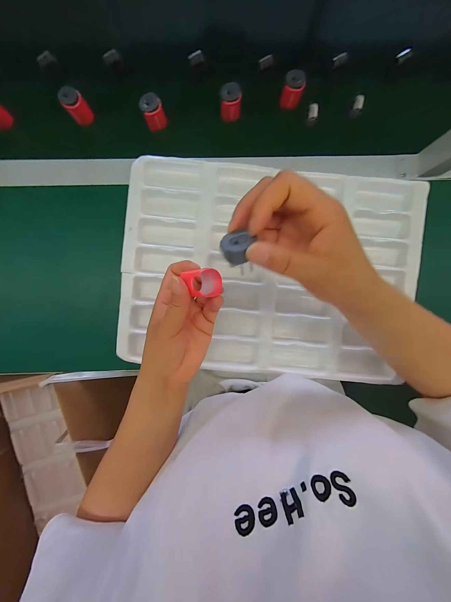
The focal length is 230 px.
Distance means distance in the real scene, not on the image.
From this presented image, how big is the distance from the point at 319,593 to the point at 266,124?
2.057ft

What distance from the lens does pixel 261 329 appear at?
1.197 feet

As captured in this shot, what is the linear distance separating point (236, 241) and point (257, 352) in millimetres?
229

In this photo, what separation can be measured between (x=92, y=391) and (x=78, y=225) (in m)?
0.471

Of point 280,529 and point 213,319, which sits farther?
point 213,319

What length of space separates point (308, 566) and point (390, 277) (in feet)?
1.239

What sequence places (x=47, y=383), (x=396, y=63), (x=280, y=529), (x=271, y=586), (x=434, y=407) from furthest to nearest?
1. (x=396, y=63)
2. (x=47, y=383)
3. (x=434, y=407)
4. (x=280, y=529)
5. (x=271, y=586)

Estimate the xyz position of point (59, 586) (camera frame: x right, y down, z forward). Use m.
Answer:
(-0.134, 0.230, 0.186)

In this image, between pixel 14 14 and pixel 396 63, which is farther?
pixel 14 14

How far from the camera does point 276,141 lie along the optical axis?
0.480 meters

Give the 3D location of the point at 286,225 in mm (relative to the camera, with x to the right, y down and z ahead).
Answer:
(54, -67, 205)

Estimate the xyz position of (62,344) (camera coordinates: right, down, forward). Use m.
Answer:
(-0.447, 0.120, 0.634)

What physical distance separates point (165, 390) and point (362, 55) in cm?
56.5

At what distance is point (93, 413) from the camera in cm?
37.1

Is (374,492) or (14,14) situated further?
(14,14)

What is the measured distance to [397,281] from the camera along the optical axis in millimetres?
370

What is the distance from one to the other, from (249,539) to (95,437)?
0.313 meters

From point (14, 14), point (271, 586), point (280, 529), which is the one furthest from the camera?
point (14, 14)

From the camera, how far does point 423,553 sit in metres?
0.142

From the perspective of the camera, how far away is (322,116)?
1.340 ft

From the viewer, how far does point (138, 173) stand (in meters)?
0.354

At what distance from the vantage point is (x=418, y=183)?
0.353 m

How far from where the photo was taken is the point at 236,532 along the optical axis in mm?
153
